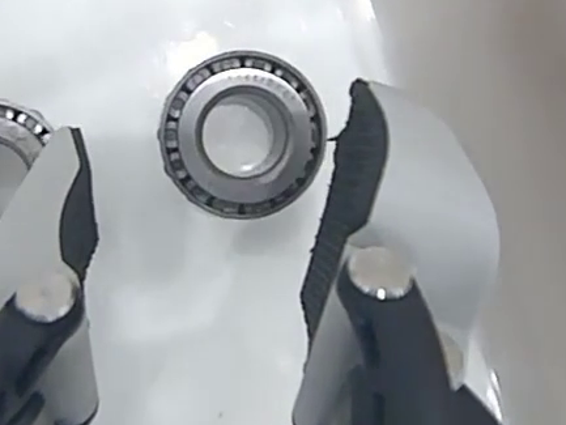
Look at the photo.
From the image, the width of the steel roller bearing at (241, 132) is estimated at 3.8 cm.
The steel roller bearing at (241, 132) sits 14.9 cm from the camera.
